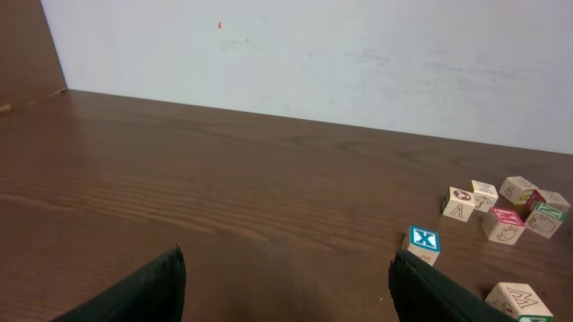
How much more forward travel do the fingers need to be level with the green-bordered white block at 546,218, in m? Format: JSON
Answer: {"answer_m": 0.22}
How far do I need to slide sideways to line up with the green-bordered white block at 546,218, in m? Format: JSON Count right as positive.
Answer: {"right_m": 0.32}
